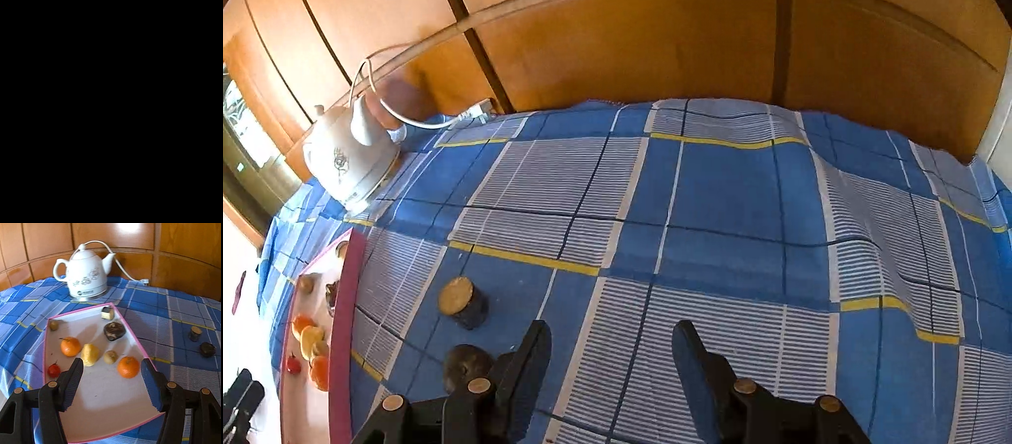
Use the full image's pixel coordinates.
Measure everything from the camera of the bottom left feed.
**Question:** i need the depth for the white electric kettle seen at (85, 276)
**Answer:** 36.6 cm

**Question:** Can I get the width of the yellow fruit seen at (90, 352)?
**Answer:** 3.6 cm

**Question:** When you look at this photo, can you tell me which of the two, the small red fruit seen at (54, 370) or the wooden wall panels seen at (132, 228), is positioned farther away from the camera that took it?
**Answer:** the wooden wall panels

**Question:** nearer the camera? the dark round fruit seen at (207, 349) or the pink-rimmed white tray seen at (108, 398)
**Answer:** the pink-rimmed white tray

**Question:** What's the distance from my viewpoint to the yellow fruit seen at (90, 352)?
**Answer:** 22.1 cm

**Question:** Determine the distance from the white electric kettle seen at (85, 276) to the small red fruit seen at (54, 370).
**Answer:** 29.5 cm

